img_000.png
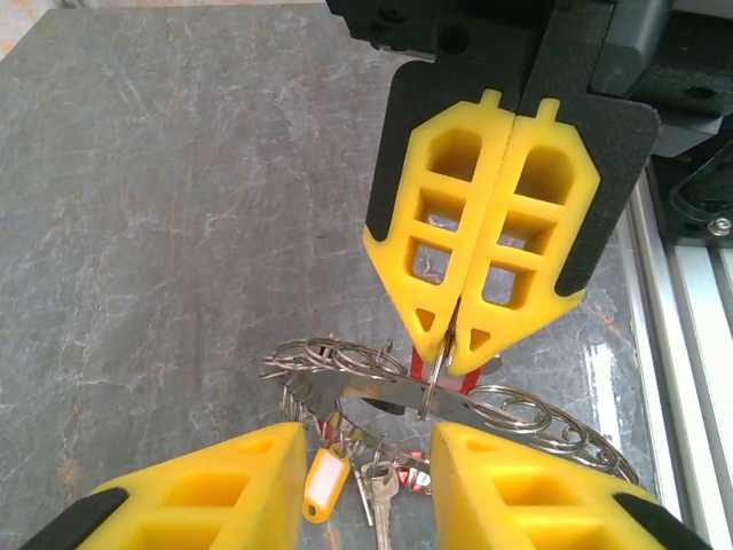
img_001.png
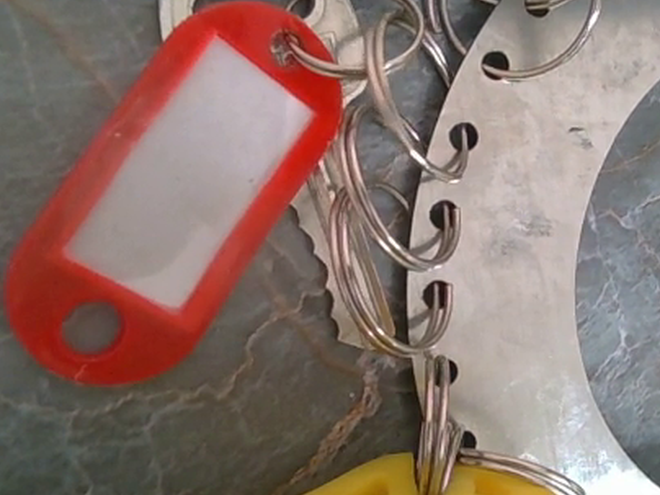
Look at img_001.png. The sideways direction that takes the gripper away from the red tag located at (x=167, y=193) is right.
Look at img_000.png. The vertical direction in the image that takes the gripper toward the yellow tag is down.
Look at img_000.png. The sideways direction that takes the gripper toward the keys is right.
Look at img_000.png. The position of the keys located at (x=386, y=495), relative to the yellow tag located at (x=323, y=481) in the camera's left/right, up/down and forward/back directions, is 3.6cm right, 1.3cm down and 1.0cm forward.
